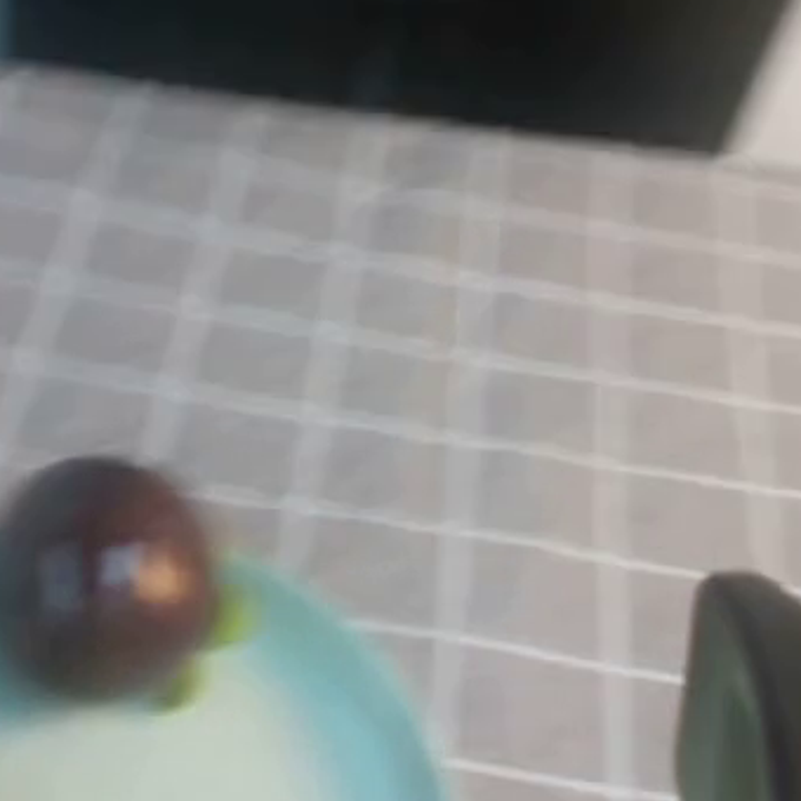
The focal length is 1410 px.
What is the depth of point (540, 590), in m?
0.433
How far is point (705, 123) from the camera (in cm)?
66.2
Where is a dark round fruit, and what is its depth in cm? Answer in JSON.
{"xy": [95, 566], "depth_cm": 34.6}
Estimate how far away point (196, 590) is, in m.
0.361
